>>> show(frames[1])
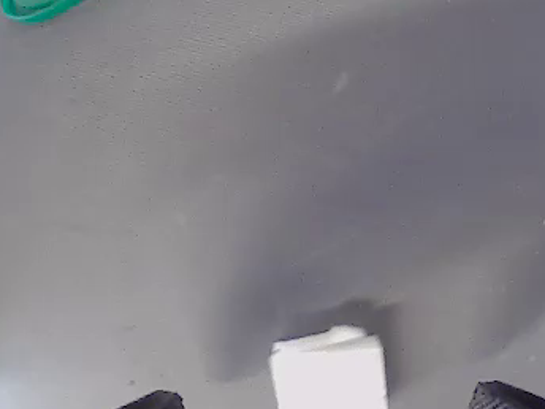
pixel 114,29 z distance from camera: 10.6 cm.
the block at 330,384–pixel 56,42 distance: 12.1 cm.
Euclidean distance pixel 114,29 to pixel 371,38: 7.0 cm.
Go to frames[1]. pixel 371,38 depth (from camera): 10.0 cm.
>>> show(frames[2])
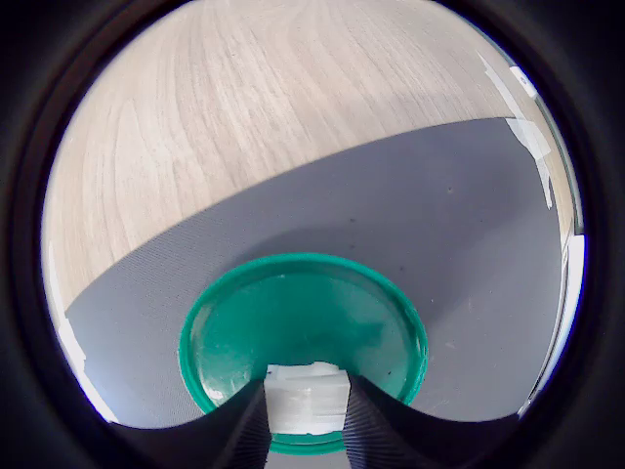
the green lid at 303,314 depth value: 8.1 cm.
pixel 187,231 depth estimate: 8.0 cm.
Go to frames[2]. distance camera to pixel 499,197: 9.2 cm.
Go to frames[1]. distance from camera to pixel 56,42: 10.8 cm.
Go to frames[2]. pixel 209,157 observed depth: 8.2 cm.
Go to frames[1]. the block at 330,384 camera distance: 9.1 cm.
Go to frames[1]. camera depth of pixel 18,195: 10.9 cm.
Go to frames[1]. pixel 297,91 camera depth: 10.2 cm.
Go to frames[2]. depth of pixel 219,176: 8.2 cm.
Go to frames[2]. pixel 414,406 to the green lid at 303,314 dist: 6.9 cm.
